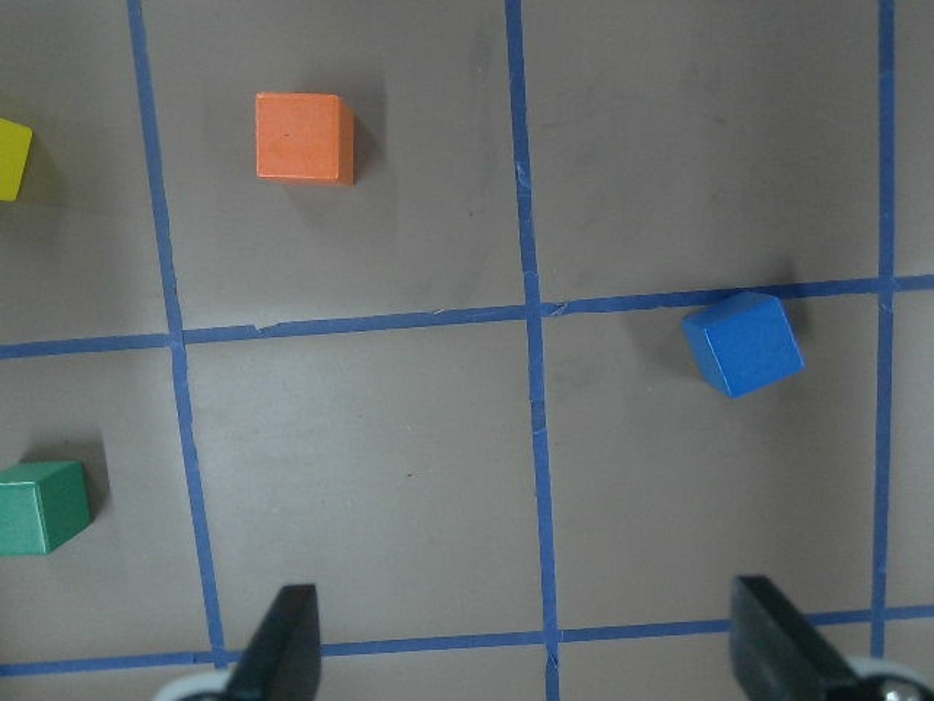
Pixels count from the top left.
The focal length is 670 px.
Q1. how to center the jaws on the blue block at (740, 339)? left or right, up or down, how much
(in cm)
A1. right 15.1 cm; up 4.2 cm

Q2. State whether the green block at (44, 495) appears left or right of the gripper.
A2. left

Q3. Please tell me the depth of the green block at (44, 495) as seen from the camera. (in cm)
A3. 43.7 cm

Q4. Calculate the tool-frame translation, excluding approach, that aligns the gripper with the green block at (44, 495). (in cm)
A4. left 29.0 cm; down 6.2 cm

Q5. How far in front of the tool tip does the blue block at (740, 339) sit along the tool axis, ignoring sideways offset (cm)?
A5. 25.4 cm

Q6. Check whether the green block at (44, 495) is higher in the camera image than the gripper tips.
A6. yes

